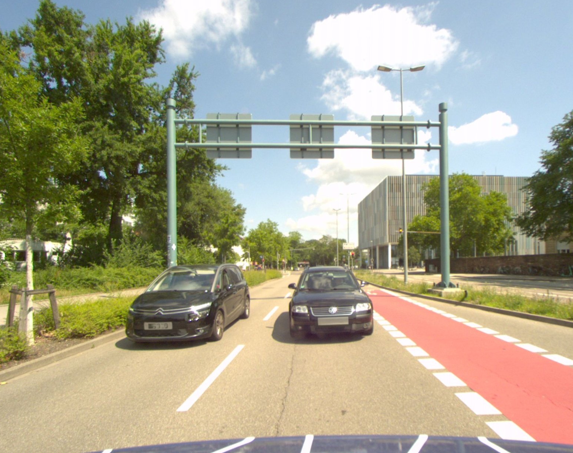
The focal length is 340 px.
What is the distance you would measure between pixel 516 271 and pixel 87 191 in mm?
41294

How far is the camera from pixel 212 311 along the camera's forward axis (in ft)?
22.0

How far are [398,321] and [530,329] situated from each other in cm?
300

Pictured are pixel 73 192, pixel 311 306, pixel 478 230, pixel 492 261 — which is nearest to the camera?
pixel 311 306

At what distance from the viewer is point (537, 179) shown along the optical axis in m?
30.4

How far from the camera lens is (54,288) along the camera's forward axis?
56.2 feet

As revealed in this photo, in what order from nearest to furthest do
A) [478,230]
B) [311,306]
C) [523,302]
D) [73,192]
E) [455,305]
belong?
[311,306]
[73,192]
[523,302]
[455,305]
[478,230]

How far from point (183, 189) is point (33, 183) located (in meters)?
22.1

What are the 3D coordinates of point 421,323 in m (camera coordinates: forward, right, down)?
(8.22, 3.50, 2.51)

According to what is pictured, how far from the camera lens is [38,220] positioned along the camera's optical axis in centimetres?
682

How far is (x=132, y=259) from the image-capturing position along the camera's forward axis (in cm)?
2273

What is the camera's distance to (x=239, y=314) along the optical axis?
882cm

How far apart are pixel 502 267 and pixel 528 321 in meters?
37.6

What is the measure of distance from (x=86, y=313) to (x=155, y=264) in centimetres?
1621

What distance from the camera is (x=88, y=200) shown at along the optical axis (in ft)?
75.6

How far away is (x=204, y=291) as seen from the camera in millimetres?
8396

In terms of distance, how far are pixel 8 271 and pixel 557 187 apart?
37574mm

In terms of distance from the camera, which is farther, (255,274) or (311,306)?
(255,274)

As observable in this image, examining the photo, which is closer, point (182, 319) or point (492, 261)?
point (182, 319)

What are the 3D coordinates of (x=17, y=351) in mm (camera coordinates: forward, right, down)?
(5671, -4414, 2091)

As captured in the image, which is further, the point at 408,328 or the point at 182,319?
the point at 408,328

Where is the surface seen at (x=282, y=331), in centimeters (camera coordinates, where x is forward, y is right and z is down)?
(817, -9, 263)

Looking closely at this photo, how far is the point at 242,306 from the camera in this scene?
905cm
